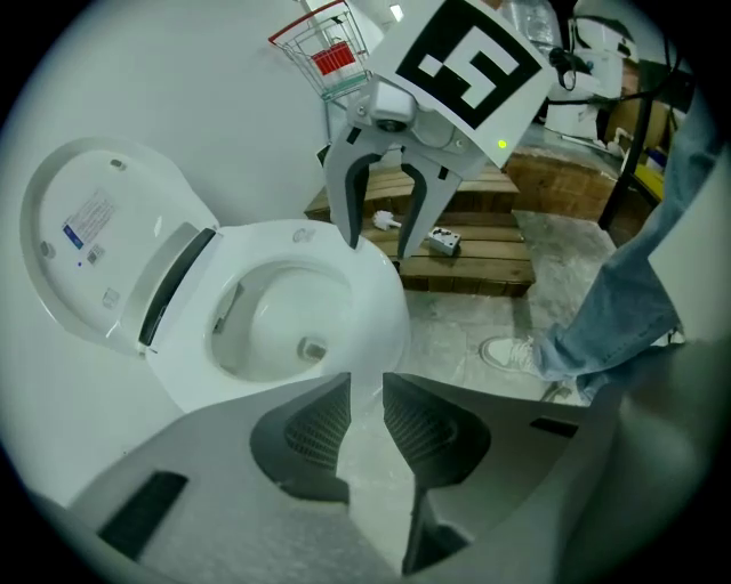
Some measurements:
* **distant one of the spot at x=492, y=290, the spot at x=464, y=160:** spot at x=492, y=290
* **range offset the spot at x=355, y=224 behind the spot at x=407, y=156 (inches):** 2.0
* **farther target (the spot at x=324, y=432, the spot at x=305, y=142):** spot at x=305, y=142
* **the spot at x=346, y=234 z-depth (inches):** 6.5
